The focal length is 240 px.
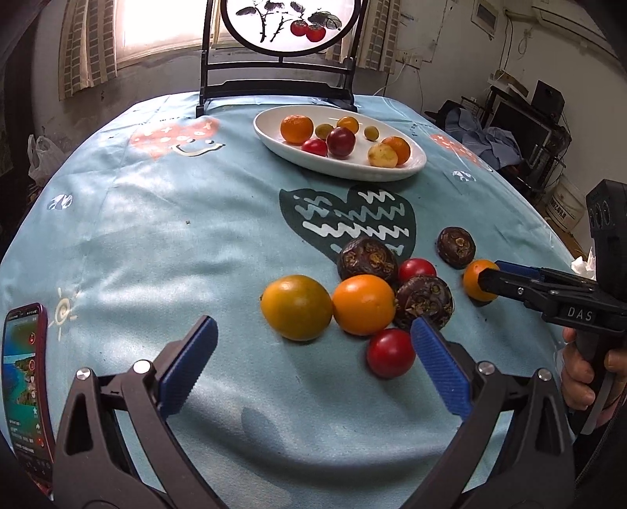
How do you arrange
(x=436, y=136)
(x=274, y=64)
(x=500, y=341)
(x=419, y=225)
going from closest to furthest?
(x=500, y=341), (x=419, y=225), (x=274, y=64), (x=436, y=136)

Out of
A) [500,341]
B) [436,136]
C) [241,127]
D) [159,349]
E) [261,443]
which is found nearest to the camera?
[261,443]

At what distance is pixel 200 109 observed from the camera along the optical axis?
390 millimetres

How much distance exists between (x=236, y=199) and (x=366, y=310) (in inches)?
6.36

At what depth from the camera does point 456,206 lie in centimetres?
28.5

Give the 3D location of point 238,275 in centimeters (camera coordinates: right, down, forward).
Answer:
(-5.4, 2.0, 16.7)

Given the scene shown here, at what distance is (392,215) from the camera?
247 mm

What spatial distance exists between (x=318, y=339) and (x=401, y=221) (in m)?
0.160

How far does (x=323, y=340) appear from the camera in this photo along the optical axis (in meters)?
0.144

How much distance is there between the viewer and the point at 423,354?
9.3 centimetres

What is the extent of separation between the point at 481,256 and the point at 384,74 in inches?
48.26

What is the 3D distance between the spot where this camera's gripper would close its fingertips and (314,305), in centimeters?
0.5

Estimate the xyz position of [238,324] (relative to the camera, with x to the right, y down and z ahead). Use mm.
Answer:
(-47, 48, 141)

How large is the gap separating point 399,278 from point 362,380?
8.0cm

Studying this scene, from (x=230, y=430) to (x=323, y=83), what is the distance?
638 millimetres

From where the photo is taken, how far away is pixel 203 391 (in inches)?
4.16

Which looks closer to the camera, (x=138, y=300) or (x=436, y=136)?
(x=138, y=300)

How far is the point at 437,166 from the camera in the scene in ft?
1.153

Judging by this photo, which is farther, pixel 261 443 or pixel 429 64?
pixel 429 64

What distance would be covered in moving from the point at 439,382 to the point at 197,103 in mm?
671

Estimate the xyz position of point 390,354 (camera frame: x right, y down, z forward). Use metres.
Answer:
(0.042, 0.058, 0.118)

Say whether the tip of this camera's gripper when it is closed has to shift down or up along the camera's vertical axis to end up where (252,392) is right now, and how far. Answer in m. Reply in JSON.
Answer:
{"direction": "down", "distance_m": 0.045}

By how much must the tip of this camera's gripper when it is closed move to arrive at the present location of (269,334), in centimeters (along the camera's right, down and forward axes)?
(-2.7, 1.9, 1.0)

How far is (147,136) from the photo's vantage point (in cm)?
29.0

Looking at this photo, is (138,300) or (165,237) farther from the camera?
(165,237)

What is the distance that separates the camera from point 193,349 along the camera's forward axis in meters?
0.082

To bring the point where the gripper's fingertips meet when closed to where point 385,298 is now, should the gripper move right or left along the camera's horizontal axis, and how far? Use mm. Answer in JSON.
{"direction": "right", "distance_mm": 42}
